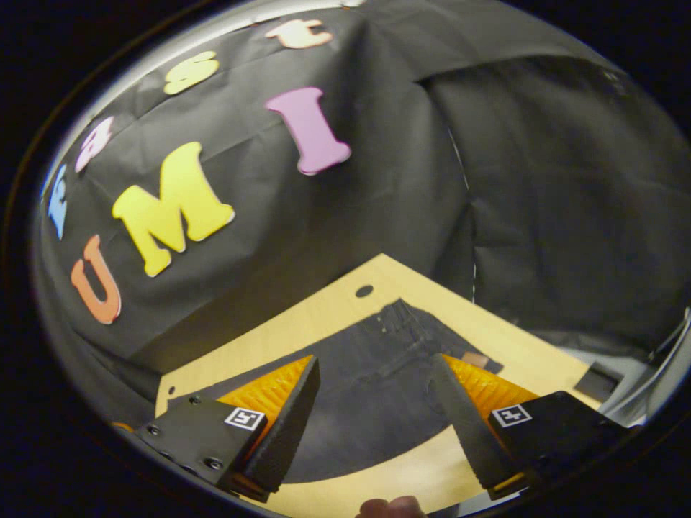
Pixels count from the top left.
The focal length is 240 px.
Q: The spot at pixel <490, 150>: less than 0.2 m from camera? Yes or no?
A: No
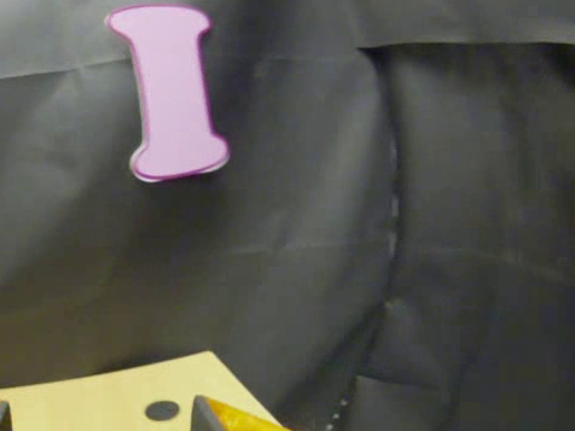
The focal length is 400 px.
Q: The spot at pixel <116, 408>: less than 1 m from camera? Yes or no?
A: Yes
